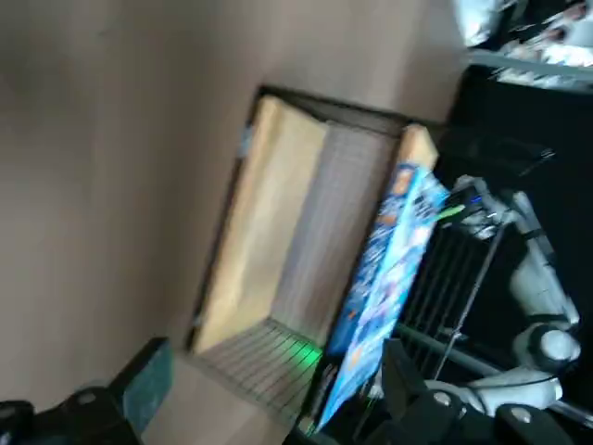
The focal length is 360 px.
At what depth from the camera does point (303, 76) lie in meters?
0.386

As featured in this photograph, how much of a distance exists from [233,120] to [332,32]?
0.174 meters

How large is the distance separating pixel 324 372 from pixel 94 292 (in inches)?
8.19

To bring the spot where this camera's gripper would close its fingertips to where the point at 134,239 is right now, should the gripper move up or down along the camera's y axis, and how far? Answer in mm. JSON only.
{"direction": "up", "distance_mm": 41}

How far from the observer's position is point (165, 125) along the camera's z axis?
0.858 feet

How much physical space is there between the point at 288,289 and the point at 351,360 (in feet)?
0.696

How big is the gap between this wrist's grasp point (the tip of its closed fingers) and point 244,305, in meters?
0.302

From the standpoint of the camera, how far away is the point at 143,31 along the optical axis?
0.726 feet

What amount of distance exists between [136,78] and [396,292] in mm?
322

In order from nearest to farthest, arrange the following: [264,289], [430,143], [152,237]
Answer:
[152,237] → [430,143] → [264,289]

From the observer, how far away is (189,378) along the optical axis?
42.5 cm

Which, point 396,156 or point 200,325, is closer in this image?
point 396,156

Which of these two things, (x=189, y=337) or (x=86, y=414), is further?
(x=189, y=337)

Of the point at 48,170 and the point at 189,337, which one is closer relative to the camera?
the point at 48,170

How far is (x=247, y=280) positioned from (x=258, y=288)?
34 millimetres

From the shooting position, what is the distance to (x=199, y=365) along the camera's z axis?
1.419ft

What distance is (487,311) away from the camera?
1255mm

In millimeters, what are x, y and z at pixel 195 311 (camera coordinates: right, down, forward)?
(-109, 88, 381)

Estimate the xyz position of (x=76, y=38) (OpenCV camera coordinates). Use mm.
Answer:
(-120, -102, 192)

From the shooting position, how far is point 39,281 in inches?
8.88

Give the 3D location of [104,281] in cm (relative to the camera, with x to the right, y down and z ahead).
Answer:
(-14.6, 4.0, 26.8)

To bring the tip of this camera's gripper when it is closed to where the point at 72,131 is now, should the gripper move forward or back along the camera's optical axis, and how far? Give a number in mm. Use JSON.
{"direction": "forward", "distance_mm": 53}

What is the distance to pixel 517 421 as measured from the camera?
8.6 cm

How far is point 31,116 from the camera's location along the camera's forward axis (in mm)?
188

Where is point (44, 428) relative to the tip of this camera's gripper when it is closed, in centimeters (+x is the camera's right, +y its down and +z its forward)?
(-5.7, 0.2, -6.3)

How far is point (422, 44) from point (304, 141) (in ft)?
1.409

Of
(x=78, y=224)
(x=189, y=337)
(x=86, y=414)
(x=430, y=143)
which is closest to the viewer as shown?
(x=86, y=414)
